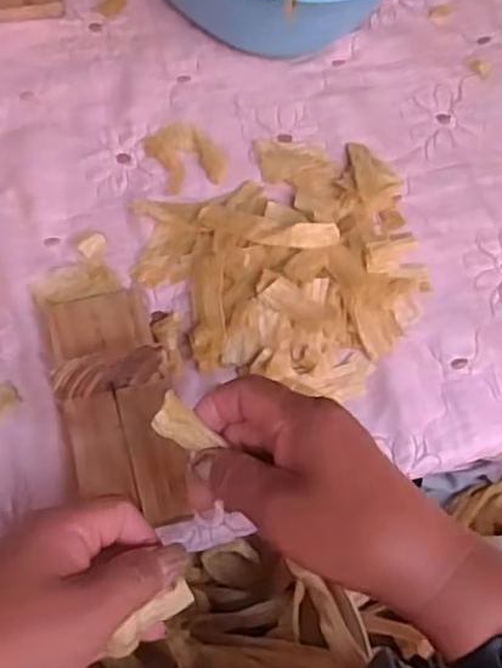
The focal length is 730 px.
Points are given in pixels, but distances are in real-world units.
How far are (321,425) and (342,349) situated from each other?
0.671ft

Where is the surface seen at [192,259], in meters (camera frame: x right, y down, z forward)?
(-0.044, -0.056, 0.540)

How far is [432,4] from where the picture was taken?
68.1cm

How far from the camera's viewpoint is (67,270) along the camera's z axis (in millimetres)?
515

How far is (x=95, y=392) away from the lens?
15.69 inches

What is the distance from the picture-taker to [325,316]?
51.5cm

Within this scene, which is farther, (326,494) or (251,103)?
(251,103)

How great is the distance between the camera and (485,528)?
0.840 meters

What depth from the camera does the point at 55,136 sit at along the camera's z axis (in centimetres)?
57.5

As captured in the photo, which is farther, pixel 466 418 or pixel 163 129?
pixel 163 129

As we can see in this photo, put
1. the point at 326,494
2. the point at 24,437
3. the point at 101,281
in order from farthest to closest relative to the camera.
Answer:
the point at 101,281, the point at 24,437, the point at 326,494

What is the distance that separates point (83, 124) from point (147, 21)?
122 mm

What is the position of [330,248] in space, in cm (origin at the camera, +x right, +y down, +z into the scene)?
(5.6, -6.3, 54.3)

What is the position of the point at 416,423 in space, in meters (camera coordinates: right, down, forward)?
(0.112, 0.061, 0.518)

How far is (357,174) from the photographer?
58.0 cm

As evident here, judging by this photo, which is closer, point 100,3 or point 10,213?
point 10,213

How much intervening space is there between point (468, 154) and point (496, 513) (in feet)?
1.389

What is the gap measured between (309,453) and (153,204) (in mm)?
284

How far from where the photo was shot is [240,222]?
21.09 inches

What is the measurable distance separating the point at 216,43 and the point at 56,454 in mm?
383

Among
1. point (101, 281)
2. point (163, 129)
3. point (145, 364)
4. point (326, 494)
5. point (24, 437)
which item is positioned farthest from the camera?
point (163, 129)

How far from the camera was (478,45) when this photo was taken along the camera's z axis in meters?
0.668

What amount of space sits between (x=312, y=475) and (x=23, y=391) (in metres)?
0.243
